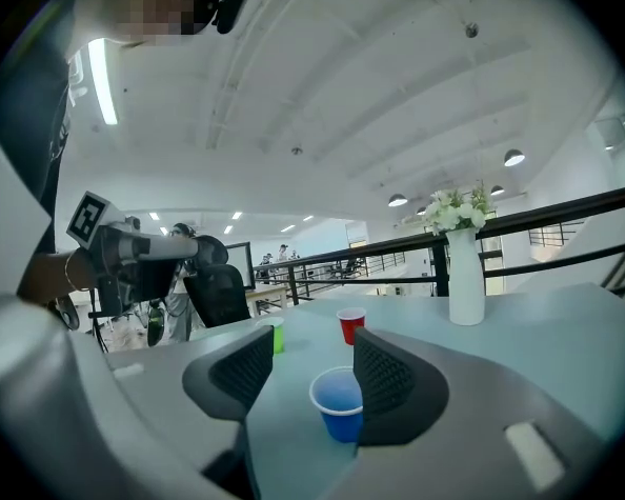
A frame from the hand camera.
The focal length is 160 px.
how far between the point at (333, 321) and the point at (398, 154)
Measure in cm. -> approx. 494.7 cm
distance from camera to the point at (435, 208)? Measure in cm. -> approx. 34.3 cm
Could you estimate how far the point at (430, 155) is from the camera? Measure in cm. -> approx. 363.0 cm
